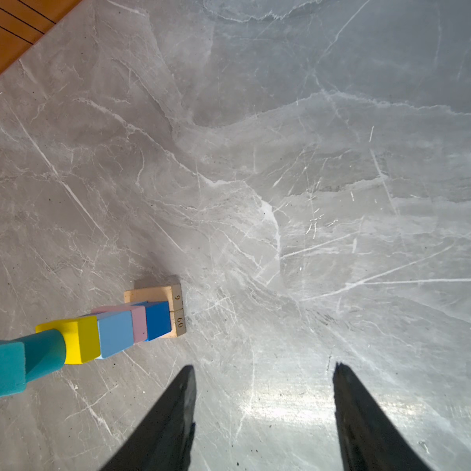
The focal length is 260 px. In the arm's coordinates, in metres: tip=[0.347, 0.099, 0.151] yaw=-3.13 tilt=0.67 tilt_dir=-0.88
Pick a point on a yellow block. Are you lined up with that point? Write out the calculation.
Yellow block: pixel (79, 329)
Going straight down, the gripper lands at: (337, 299)
Offset right in the image ~ -0.170 m
Offset up in the image ~ -0.016 m
Image right, in the arm's axes = (cos(yaw), sin(yaw)) = (cos(-3.13), sin(-3.13)) = (-1.000, -0.012)
Image up, in the arm's axes = (-sin(yaw), cos(yaw)) = (0.012, -1.000)
Move = offset right * image right + offset up * image up = -0.170 * (-1.000, -0.012) + (-0.016) * (0.012, -1.000) = (0.170, 0.018) m
Goal = tip + move = (0.347, 0.099) + (0.170, 0.018) = (0.517, 0.117) m
Distance to move = sqrt(0.170**2 + 0.018**2) = 0.171 m
Lined up (within 0.02 m)? 0.171 >= 0.02, so no
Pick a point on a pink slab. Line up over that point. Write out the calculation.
Pink slab: pixel (136, 309)
Going straight down, the gripper lands at: (337, 299)
Offset right in the image ~ -0.171 m
Offset up in the image ~ -0.013 m
Image right, in the arm's axes = (cos(yaw), sin(yaw)) = (cos(-3.13), sin(-3.13)) = (-1.000, -0.012)
Image up, in the arm's axes = (-sin(yaw), cos(yaw)) = (0.012, -1.000)
Move = offset right * image right + offset up * image up = -0.171 * (-1.000, -0.012) + (-0.013) * (0.012, -1.000) = (0.171, 0.015) m
Goal = tip + move = (0.347, 0.099) + (0.171, 0.015) = (0.518, 0.114) m
Distance to move = sqrt(0.171**2 + 0.015**2) = 0.172 m
Already lined up (within 0.02 m)? 0.172 >= 0.02, so no
